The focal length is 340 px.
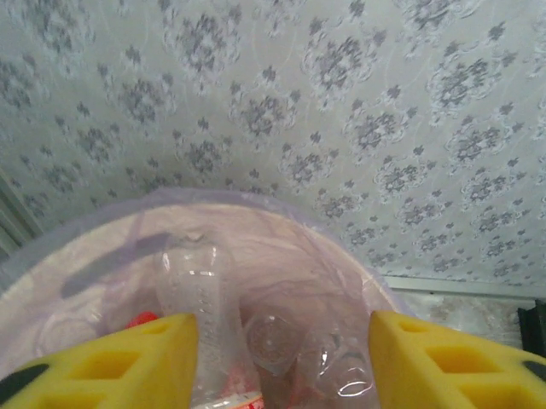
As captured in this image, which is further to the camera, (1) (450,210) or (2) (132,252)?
(1) (450,210)

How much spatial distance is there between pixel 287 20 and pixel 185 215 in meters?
0.17

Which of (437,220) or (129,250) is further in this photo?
(437,220)

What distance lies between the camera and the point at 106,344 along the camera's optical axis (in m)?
0.07

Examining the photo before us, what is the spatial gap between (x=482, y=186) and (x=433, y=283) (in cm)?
24.1

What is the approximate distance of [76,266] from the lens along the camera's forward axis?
224mm

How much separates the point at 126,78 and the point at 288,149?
170 millimetres

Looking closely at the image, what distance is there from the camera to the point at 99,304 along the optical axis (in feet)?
0.83

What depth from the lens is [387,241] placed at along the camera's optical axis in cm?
51.2

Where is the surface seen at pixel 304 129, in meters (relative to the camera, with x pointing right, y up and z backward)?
(0.028, 0.078, -0.342)

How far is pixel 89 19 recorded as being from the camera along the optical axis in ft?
0.84

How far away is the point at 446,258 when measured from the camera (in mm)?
553

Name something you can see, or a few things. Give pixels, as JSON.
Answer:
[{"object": "clear bottle", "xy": [192, 290]}]

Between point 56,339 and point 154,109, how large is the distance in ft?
0.69

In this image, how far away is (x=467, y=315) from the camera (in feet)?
1.83

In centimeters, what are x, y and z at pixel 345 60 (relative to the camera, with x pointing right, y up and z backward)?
(5.9, 12.3, -28.4)

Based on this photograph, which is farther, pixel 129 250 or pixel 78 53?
pixel 78 53

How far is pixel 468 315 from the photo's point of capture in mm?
558
